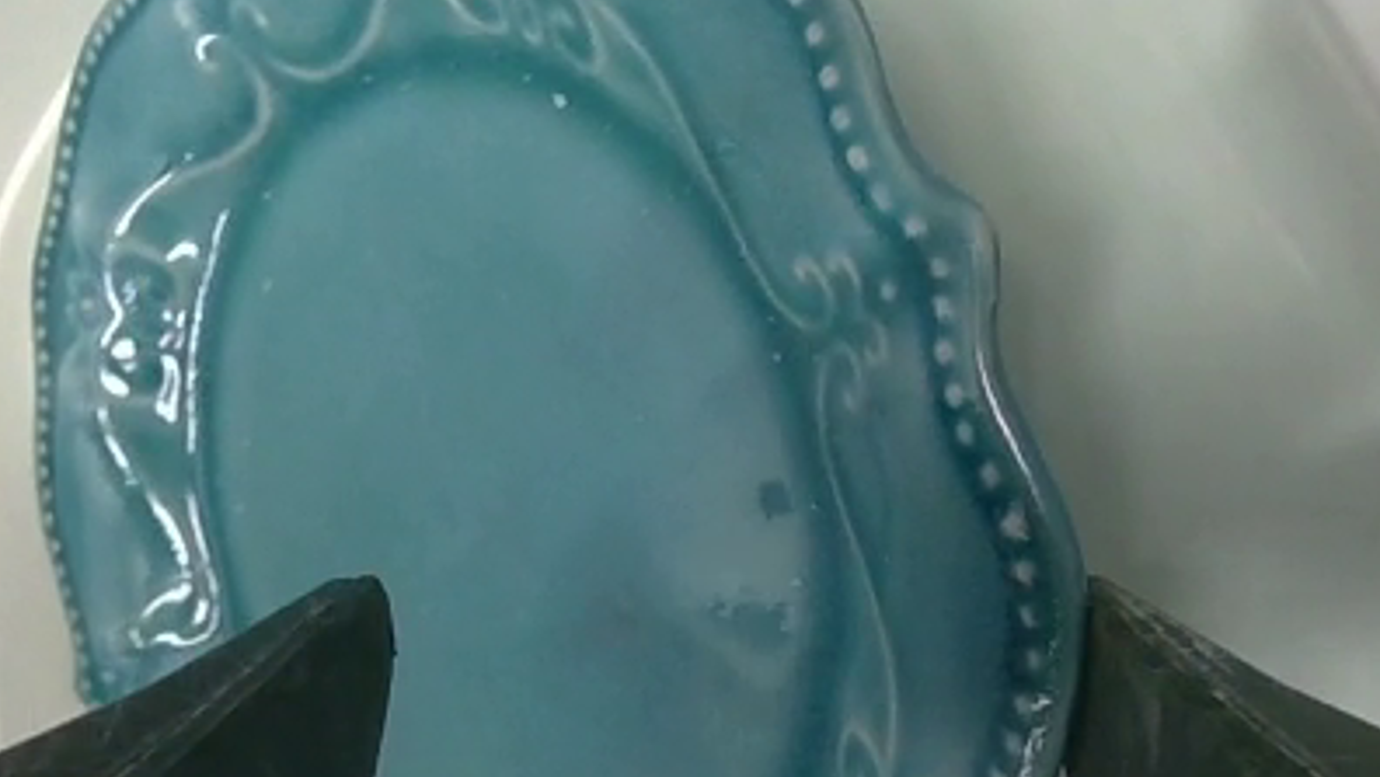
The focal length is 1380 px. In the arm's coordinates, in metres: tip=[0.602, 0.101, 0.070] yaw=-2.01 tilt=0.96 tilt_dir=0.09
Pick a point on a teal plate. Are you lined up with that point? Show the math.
Teal plate: at (507, 266)
Spot straight below the gripper: (822, 580)
Gap right in the picture ≈ -0.053 m
Gap up in the picture ≈ 0.039 m
Picture right, in the arm's axes = (cos(yaw), sin(yaw)) = (cos(-2.01), sin(-2.01)) = (-0.425, -0.905)
Picture up, in the arm's axes = (-sin(yaw), cos(yaw)) = (0.905, -0.425)
Move = gap right · picture right + gap up · picture up = -0.053 · (-0.425, -0.905) + 0.039 · (0.905, -0.425) = (0.058, 0.031) m
New position = tip + move = (0.602, 0.101) + (0.058, 0.031) = (0.660, 0.132) m
Length of the move = √(0.058² + 0.031²) = 0.066 m
Lined up (within 0.02 m)? 0.066 ≥ 0.02, so no
